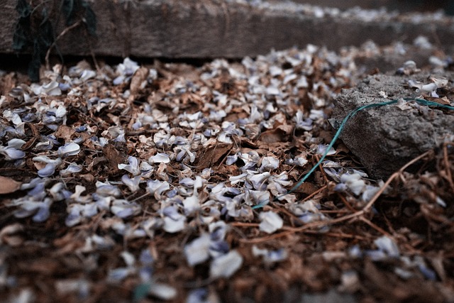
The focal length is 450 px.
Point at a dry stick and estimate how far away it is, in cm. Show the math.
Position in the image: (57, 40)
Edge pixels: (45, 67), (79, 20)
Apparent size = sqrt((79 - 45)^2 + (67 - 20)^2) = 58 px
True size: about 5.1 cm
Depth = focal length * true size / apparent size = 450 * 5.1 / 58 = 39.6 cm
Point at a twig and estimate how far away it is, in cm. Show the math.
Position in the image: (315, 193)
Edge pixels: (301, 201), (327, 185)
Apparent size = sqrt((327 - 301)^2 + (201 - 185)^2) = 31 px
True size: about 2.0 cm
Depth = focal length * true size / apparent size = 450 * 2.0 / 31 = 29.0 cm
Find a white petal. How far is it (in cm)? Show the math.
Position in the image: (225, 265)
Edge pixels: (210, 274), (241, 256)
Apparent size = sqrt((241 - 210)^2 + (274 - 256)^2) = 36 px
True size: about 1.9 cm
Depth = focal length * true size / apparent size = 450 * 1.9 / 36 = 23.8 cm
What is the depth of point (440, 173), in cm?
26.7
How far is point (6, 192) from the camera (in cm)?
27.4
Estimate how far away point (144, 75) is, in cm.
41.0
